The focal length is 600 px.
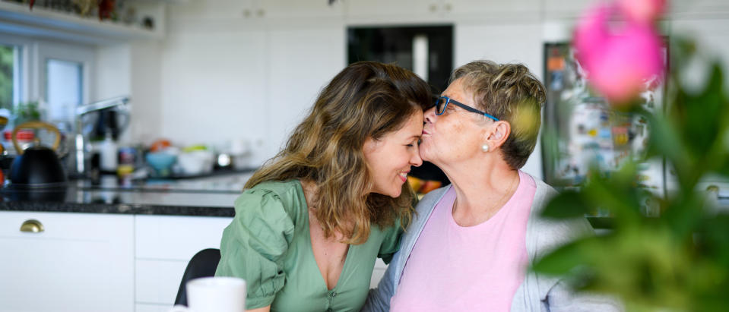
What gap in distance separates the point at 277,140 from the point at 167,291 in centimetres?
240

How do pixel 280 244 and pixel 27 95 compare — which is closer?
pixel 280 244

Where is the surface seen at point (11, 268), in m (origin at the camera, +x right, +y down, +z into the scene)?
(-1.29, 0.41, 2.20)

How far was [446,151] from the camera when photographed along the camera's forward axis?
4.80 feet

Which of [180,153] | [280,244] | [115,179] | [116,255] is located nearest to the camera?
[280,244]

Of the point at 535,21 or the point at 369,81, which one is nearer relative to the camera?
the point at 369,81

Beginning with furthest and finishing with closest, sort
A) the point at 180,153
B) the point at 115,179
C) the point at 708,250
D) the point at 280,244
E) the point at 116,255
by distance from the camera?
the point at 180,153
the point at 115,179
the point at 116,255
the point at 280,244
the point at 708,250

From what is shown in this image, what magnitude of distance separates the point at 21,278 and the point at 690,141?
2378 millimetres

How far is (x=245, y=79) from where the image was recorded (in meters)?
4.47

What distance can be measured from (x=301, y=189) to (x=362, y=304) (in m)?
0.35

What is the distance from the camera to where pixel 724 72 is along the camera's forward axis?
1.19 ft

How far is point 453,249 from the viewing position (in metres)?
1.44

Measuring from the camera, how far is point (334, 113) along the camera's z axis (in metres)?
1.41

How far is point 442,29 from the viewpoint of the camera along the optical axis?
403cm

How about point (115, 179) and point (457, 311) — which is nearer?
point (457, 311)

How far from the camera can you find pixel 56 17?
126 inches

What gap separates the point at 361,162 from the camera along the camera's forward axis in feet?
4.62

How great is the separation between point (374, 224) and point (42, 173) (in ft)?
5.89

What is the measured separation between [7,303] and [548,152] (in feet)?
7.81

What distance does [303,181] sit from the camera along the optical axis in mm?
1461

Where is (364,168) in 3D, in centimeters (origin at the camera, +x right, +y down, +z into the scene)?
(0, 3, 142)

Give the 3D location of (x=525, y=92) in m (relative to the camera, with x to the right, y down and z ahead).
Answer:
(0.38, -0.15, 1.43)

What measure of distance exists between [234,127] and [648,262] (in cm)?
431
